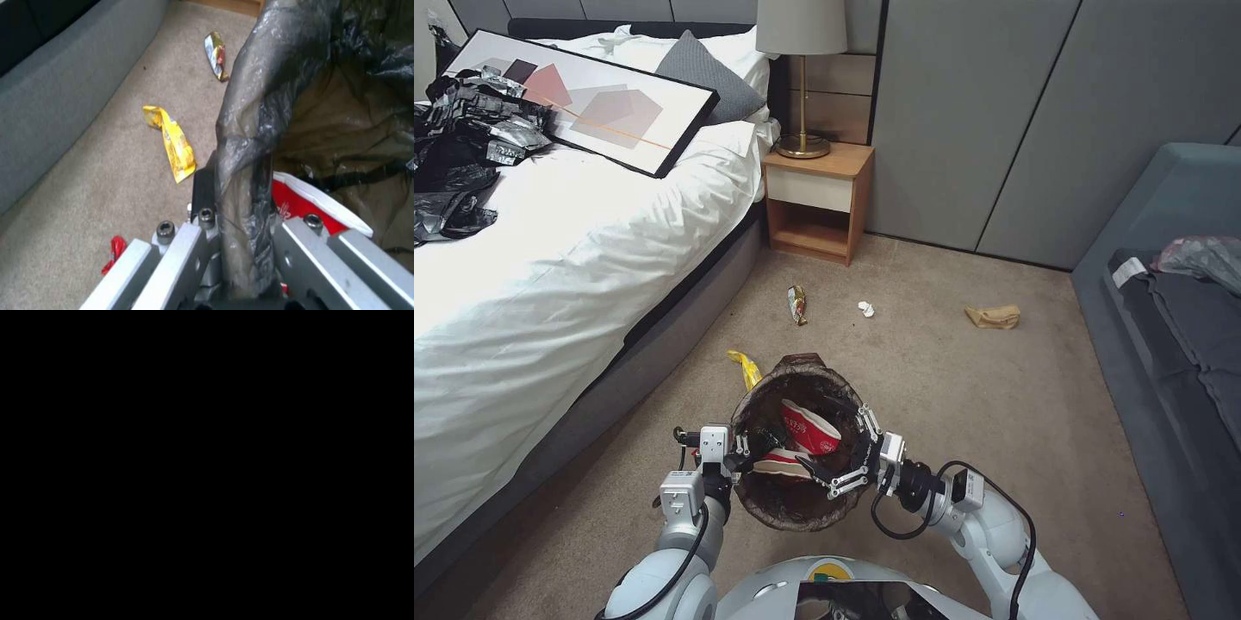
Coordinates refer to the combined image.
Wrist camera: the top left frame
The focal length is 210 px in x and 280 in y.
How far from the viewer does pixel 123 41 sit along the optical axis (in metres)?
0.627

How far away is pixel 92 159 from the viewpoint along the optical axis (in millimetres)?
527

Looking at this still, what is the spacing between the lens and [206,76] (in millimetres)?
717

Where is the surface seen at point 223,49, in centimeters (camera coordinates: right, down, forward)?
(6.1, -27.9, 72.9)

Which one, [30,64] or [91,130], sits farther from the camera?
[91,130]

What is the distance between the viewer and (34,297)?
0.371 metres

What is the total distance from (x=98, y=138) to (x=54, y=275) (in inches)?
10.38

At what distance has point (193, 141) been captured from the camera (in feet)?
1.879

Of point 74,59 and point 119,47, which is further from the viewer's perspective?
point 119,47

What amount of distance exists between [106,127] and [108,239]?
245 mm

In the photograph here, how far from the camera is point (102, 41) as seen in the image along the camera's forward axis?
541 mm

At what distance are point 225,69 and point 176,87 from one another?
7.21 inches

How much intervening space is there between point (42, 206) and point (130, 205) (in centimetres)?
18.2

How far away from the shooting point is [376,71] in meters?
0.152

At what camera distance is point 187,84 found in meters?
0.689

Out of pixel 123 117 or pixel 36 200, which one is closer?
pixel 36 200

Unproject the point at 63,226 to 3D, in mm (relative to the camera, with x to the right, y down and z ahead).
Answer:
(-294, 108, 440)
